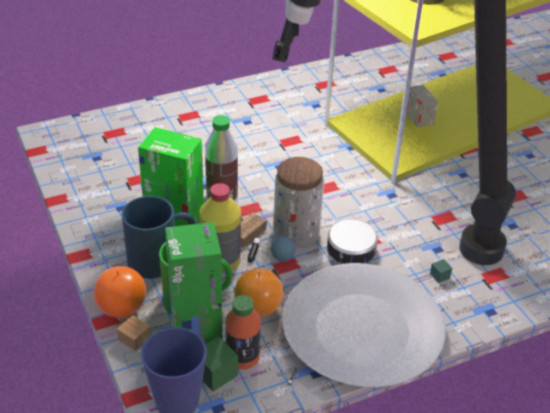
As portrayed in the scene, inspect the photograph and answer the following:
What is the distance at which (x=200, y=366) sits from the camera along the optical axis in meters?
1.177

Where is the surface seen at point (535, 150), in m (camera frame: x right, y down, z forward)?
(0.520, -0.112, 1.746)

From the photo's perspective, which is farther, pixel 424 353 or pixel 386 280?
pixel 386 280

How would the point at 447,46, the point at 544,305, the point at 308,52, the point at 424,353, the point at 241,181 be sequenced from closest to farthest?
the point at 424,353 → the point at 544,305 → the point at 241,181 → the point at 447,46 → the point at 308,52

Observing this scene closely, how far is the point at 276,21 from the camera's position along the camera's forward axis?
11.027ft

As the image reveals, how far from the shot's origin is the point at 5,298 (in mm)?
2242

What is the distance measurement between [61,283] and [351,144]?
3.149 ft

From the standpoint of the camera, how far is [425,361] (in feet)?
4.288

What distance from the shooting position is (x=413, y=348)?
1.339 m

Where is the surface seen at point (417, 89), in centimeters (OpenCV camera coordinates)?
(28.8, -23.7, 177.1)

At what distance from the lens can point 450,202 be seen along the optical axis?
1.616 metres

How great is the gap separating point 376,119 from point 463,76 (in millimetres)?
267

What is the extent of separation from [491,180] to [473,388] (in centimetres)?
83.3

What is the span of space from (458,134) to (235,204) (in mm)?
568

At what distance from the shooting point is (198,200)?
153.2cm

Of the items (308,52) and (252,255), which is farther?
(308,52)

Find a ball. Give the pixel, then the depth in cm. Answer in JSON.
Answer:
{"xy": [283, 249], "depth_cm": 145.7}

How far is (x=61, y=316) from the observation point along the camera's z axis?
7.230 feet
